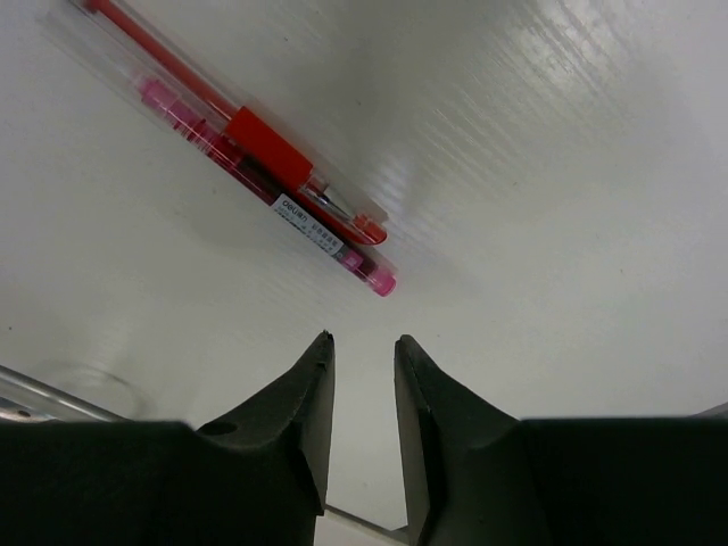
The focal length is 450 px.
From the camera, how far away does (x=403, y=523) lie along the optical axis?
34.7 cm

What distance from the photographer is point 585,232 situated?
165 millimetres

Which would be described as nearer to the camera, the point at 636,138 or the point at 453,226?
the point at 636,138

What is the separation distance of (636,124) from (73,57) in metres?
0.176

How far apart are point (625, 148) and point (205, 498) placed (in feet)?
0.507

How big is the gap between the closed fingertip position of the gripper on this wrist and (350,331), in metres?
0.060

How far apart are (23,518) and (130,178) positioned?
159 mm

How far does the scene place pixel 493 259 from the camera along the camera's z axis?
17.6 cm

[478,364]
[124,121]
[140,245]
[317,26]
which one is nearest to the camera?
[317,26]

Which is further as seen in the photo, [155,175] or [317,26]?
[155,175]

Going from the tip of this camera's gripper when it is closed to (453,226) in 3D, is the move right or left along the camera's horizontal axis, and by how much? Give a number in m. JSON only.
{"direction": "right", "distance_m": 0.033}

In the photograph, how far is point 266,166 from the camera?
149 millimetres

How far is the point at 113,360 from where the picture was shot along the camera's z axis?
23.8cm

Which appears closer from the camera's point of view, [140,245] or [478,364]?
[140,245]

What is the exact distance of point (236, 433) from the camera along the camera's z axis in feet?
0.228

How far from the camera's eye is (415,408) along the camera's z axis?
0.089 meters

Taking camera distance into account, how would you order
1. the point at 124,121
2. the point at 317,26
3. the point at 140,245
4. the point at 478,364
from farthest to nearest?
the point at 478,364
the point at 140,245
the point at 124,121
the point at 317,26

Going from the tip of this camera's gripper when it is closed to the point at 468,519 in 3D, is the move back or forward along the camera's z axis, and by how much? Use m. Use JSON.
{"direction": "back", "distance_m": 0.091}

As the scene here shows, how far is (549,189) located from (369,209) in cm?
6.4

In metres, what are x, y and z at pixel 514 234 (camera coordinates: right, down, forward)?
(0.053, -0.016, 0.168)

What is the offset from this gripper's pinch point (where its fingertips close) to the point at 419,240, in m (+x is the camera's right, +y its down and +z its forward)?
(0.021, -0.036, 0.023)

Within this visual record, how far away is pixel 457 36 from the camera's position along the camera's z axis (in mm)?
126

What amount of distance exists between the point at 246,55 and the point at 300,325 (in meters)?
0.117

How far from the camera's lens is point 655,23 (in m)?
0.120

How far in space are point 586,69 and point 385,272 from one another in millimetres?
96

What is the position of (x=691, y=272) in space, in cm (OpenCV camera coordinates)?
(12.5, -0.2, 17.3)

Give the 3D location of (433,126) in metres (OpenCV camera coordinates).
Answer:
(0.020, -0.049, 0.143)
